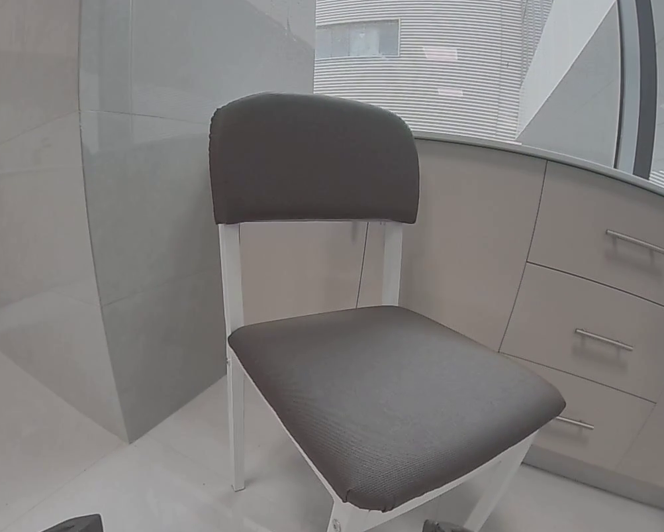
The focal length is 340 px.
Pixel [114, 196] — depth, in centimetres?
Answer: approx. 61.7cm
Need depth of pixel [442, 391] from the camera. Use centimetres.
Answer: approx. 38.6cm
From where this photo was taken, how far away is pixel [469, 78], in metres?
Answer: approx. 1.128m
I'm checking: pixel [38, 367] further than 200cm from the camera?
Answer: no
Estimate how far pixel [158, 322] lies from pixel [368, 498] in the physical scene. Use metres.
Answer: approx. 0.721m
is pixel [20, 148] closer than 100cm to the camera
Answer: yes
